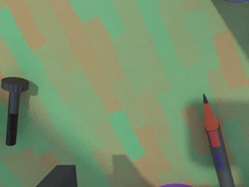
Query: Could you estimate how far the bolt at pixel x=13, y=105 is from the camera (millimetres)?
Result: ~165 millimetres
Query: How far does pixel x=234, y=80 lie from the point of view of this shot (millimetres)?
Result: ~158 millimetres
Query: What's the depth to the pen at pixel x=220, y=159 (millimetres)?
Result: ~165 millimetres
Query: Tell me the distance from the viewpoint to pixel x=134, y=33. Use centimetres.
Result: ~15.4 centimetres
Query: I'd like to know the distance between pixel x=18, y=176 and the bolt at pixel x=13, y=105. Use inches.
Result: ~2.4 inches
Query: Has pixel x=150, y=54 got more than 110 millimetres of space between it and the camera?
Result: yes
